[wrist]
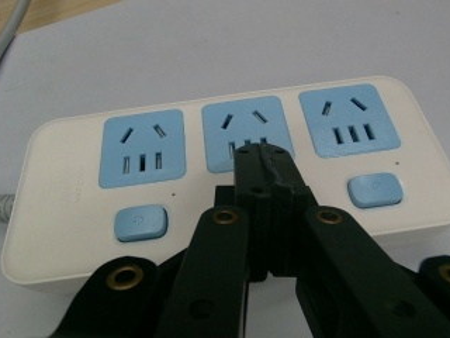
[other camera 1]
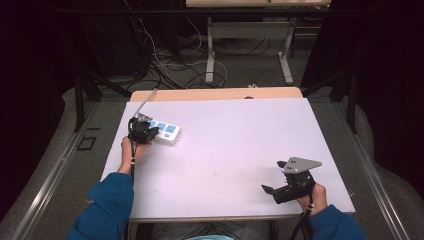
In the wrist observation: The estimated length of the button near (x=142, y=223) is 0.018 m.
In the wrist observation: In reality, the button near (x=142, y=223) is 0.011 m wide.
